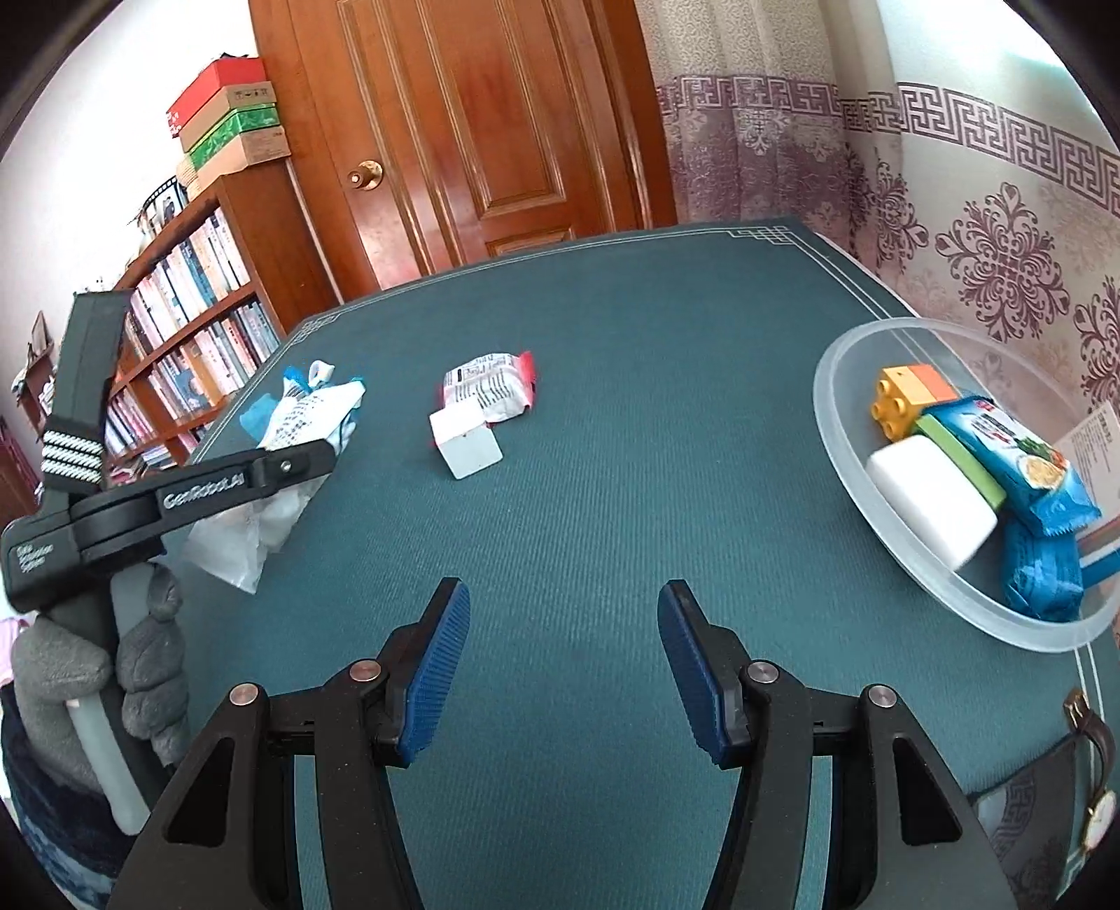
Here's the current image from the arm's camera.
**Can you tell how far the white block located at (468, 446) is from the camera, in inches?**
9.0

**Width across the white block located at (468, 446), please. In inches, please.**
1.1

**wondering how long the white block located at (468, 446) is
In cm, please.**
4.1

